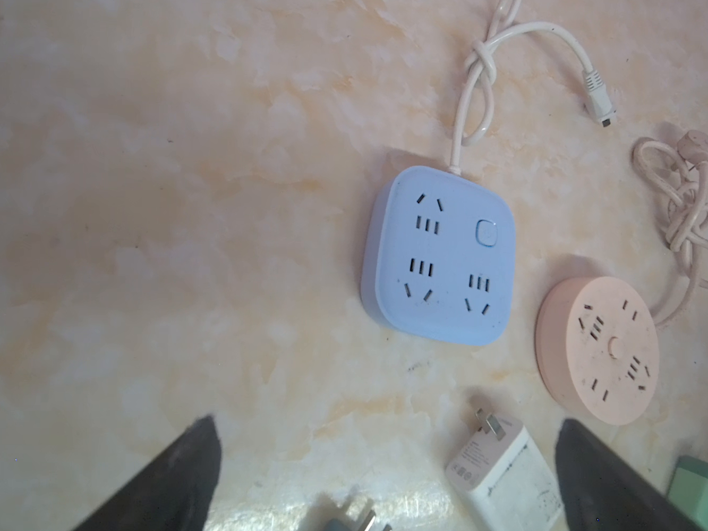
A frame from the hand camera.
Could you tell me how far to the left or right the round pink power strip is from the fingers? In centimetres, please. Answer in a sentence. The lateral move that lines the hand up with the round pink power strip is 15.3 cm to the right.
Along the approach direction, how far is the round pink power strip past the fingertips? In centimetres, please. Answer in a sentence. Along the tool axis, the round pink power strip sits beyond the tool tip by 13.5 cm.
